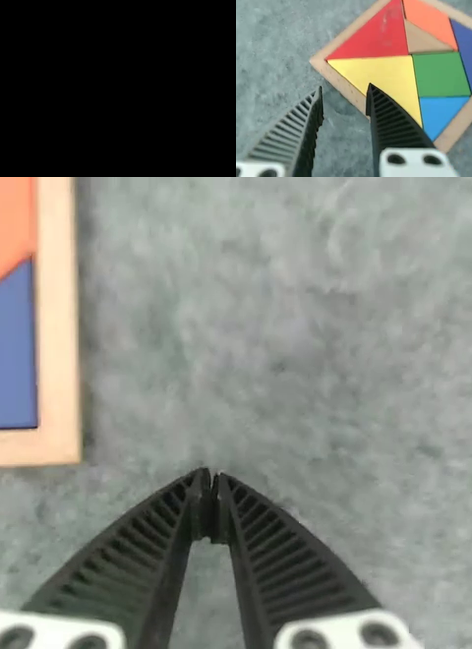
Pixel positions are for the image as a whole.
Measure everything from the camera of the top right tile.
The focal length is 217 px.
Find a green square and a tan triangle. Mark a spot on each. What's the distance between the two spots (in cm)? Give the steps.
Green square: pixel (440, 73), depth ≈ 16.4 cm
Tan triangle: pixel (420, 40), depth ≈ 18.1 cm
Difference in the image plane ≈ 2.8 cm
Depth difference = 18.1 - 16.4 = 1.7 cm
Total distance = √(difference in the image plane² + depth difference²) = √(2.8² + 1.7²) = 3.3 cm
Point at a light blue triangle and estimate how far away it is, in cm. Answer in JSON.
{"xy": [440, 110], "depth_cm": 15.4}
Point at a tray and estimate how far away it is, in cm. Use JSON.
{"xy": [356, 25], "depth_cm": 19.8}
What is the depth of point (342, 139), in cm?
15.9
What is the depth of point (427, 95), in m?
0.159
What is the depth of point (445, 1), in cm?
20.8
